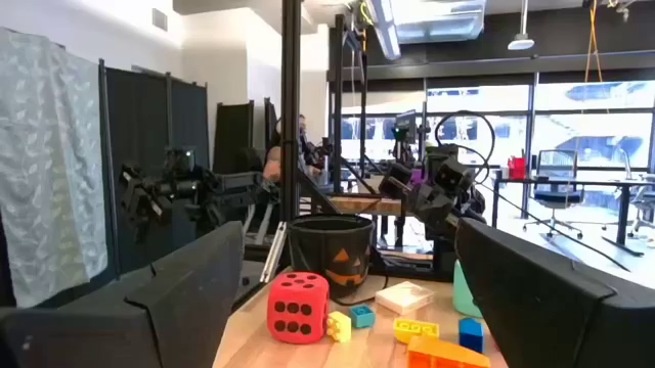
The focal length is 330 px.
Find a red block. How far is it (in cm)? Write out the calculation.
Pixel: (299, 296)
Edge pixels: (297, 273), (297, 342)
Size in pixels = 342 - 273 = 69 px
True size ≈ 9.9 cm
Distance = focal length · true size / size in pixels = 330 · 9.9 / 69 = 47.3 cm
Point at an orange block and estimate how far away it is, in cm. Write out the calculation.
Pixel: (433, 353)
Edge pixels: (407, 351), (476, 351)
Size in pixels = 476 - 407 = 69 px
True size ≈ 8.5 cm
Distance = focal length · true size / size in pixels = 330 · 8.5 / 69 = 40.7 cm
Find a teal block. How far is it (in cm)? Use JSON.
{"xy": [362, 316], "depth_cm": 52.2}
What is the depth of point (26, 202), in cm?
193.5
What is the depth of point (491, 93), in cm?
409.5
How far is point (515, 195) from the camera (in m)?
4.116
